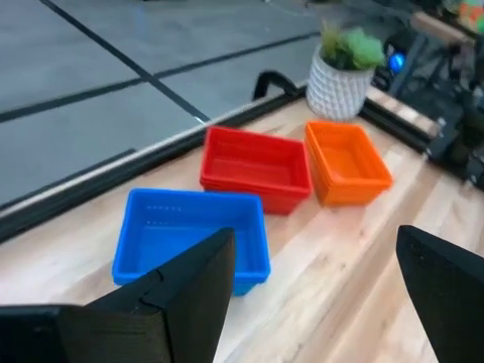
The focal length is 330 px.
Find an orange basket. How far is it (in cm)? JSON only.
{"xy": [345, 161], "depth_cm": 63.5}
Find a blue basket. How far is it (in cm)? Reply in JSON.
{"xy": [172, 217], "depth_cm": 41.6}
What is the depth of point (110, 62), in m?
2.468
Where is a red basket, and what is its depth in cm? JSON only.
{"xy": [255, 164], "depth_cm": 54.4}
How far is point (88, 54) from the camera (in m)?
2.459
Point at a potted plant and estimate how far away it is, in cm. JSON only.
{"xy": [349, 54], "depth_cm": 66.9}
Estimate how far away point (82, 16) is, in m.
2.875
